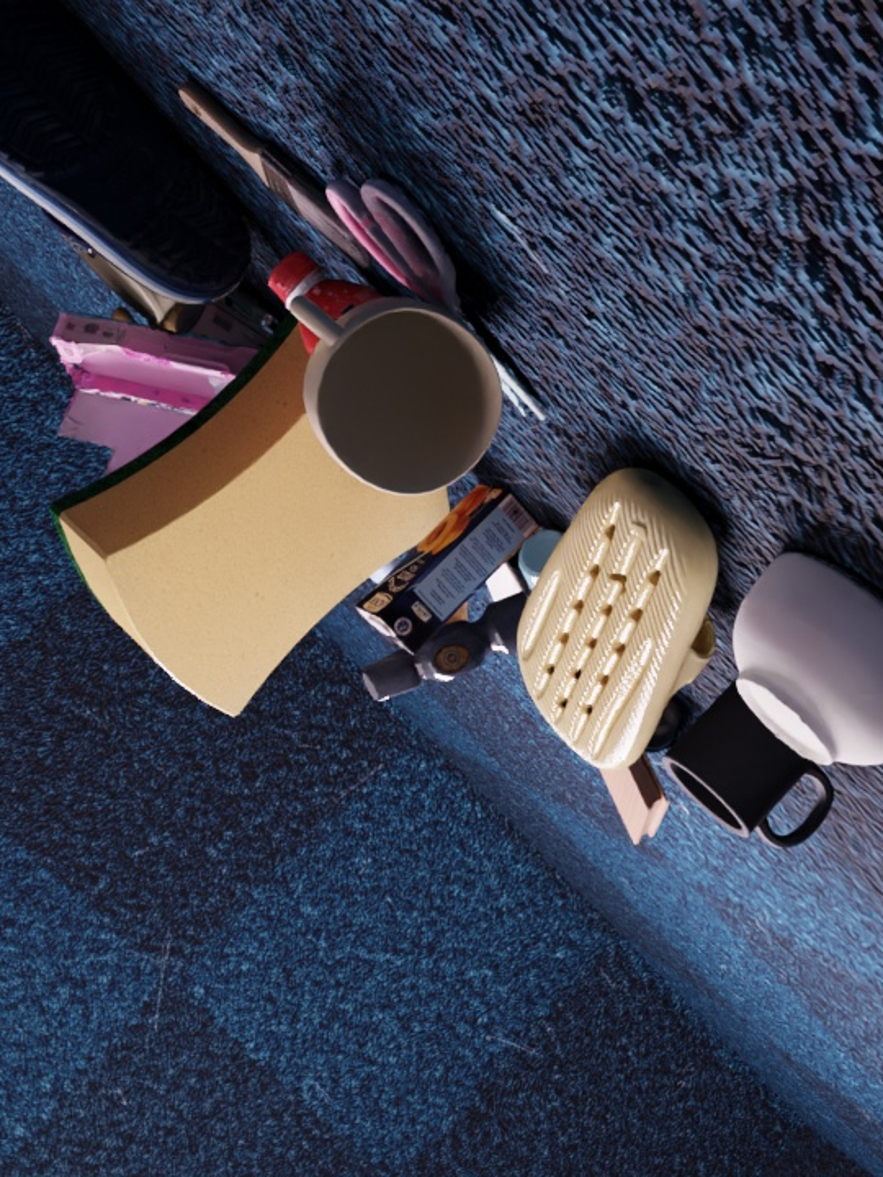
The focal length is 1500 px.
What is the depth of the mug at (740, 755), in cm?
93.0
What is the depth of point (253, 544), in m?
1.02
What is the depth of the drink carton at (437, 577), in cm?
105.6
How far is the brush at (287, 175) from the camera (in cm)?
85.6
